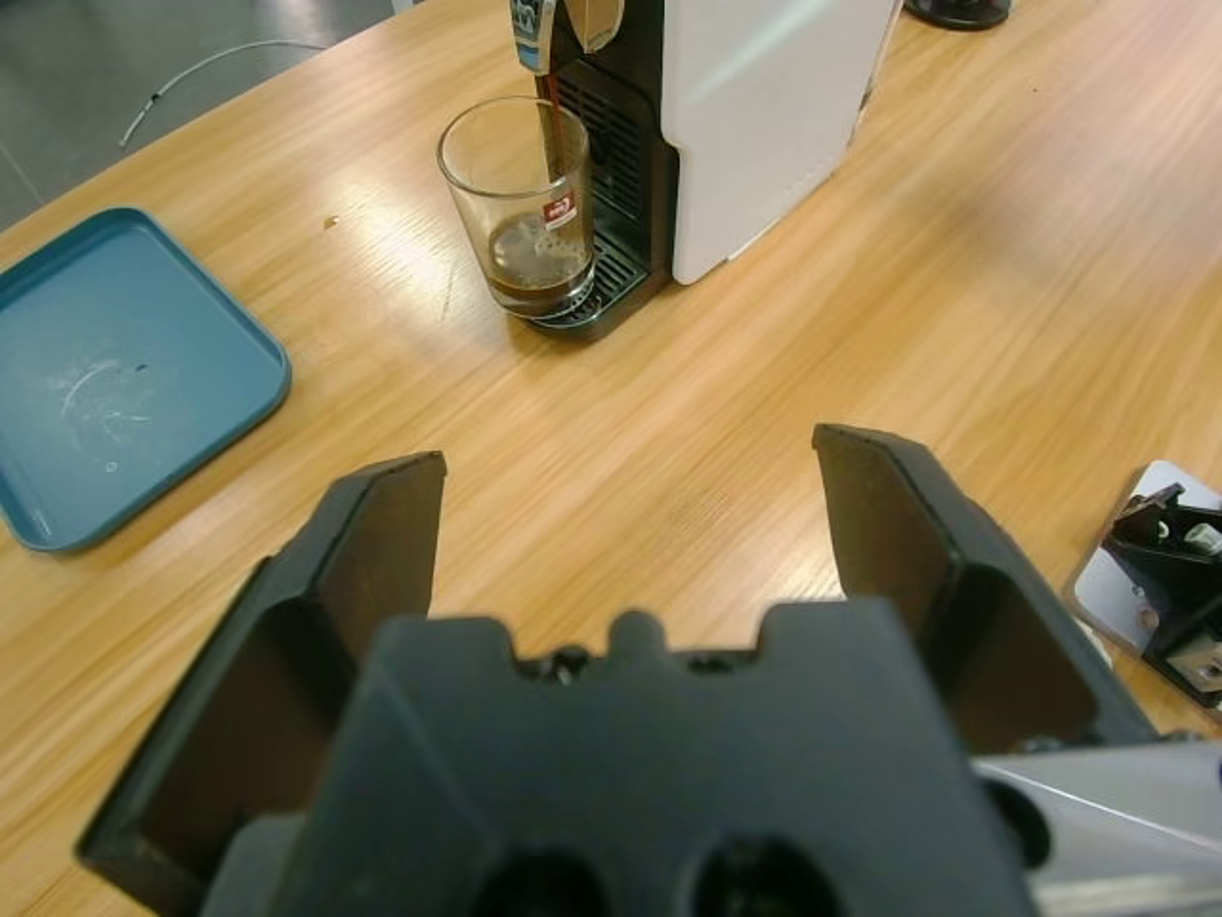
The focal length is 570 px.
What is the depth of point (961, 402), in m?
0.33
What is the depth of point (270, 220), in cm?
39.8
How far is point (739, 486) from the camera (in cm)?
31.1
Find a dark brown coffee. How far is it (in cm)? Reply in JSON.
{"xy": [533, 277], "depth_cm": 30.3}
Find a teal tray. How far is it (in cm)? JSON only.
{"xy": [113, 375], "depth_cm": 34.4}
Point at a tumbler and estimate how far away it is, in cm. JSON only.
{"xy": [526, 199], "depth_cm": 25.7}
